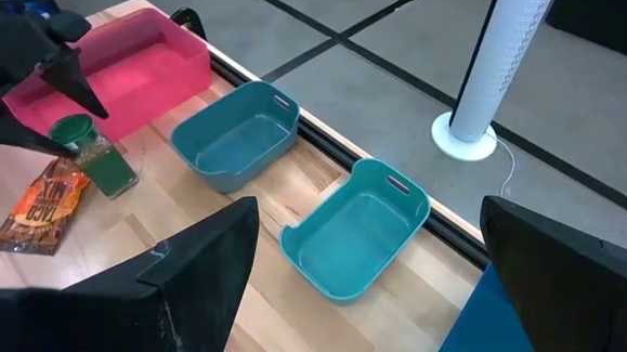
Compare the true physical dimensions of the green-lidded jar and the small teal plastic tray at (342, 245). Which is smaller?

The green-lidded jar.

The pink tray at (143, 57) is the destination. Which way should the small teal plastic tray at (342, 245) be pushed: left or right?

Left.

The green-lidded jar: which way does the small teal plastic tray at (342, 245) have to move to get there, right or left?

Left.

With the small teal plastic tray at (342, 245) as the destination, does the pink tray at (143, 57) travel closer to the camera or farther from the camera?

Closer.

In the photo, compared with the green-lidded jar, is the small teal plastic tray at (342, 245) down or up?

Down.

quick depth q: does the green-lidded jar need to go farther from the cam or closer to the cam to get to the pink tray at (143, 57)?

Farther.

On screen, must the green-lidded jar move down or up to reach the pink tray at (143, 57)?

Up.

